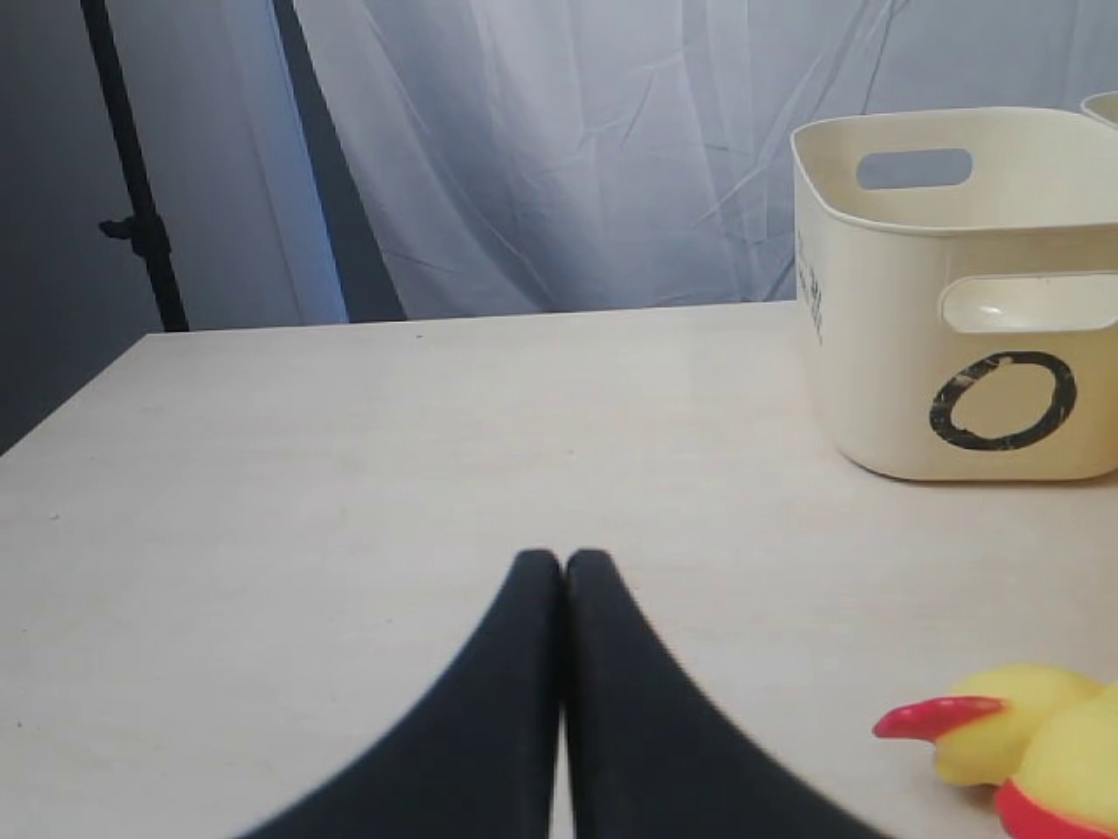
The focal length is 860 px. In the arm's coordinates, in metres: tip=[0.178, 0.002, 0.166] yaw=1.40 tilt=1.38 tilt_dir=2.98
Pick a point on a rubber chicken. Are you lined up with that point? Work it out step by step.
Rubber chicken: pixel (1026, 729)
Where the gripper would land, going straight down: below the picture
Offset right in the picture ≈ 0.132 m
Offset up in the picture ≈ 0.085 m
Picture right, in the arm's axes = (cos(yaw), sin(yaw)) = (cos(1.40), sin(1.40)) = (0.170, 0.985)
Picture up, in the arm's axes = (-sin(yaw), cos(yaw)) = (-0.985, 0.170)
Move = offset right * picture right + offset up * picture up = 0.132 * (0.170, 0.985) + 0.085 * (-0.985, 0.170) = (-0.061, 0.144) m
Target = tip + move = (0.178, 0.002) + (-0.061, 0.144) = (0.117, 0.146) m
Distance to move = sqrt((-0.061)^2 + 0.144^2) = 0.156 m
Lined up (within 0.02 m)? 0.156 >= 0.02, so no
